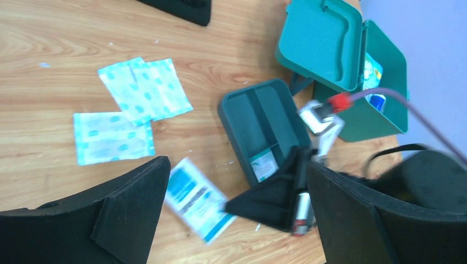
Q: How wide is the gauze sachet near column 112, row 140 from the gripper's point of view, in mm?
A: About 62 millimeters.
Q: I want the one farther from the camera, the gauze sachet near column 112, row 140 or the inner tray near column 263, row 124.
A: The inner tray is the farther one.
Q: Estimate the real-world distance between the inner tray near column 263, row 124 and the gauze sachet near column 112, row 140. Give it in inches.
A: About 9.4 inches apart.
